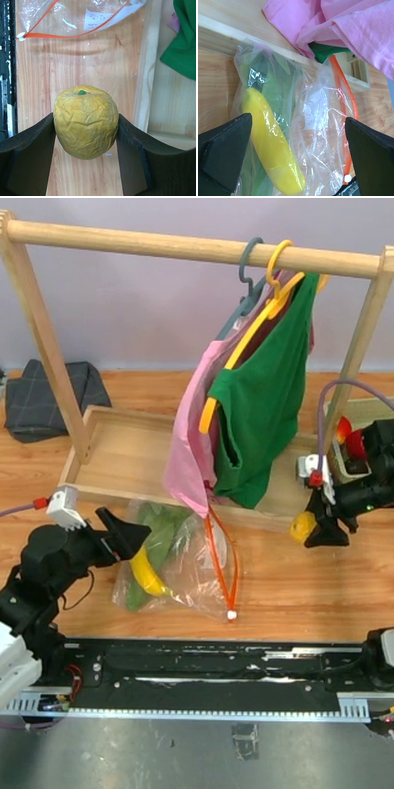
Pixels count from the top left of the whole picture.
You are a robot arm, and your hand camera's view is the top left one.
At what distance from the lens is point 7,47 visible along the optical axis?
1.027ft

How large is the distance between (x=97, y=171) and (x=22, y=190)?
0.818 feet

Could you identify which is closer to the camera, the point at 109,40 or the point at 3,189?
the point at 3,189

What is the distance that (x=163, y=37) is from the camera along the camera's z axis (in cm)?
28.9

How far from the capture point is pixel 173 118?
0.953 feet

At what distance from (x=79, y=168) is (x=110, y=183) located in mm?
65

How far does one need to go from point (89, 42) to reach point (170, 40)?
14.8cm

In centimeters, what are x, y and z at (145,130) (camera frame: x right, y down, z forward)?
(7.2, 5.0, 24.6)

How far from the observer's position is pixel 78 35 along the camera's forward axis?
0.305 meters

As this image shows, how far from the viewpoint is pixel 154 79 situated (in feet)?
0.955

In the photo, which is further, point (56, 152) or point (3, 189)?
point (56, 152)

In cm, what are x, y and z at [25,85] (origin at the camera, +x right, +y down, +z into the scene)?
(-14.5, -2.6, 31.0)

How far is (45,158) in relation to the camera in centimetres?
10.7

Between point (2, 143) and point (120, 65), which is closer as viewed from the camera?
point (2, 143)

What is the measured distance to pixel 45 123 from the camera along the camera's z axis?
0.114 meters

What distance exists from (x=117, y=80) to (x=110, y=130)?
0.193 m

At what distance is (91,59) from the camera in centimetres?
30.4
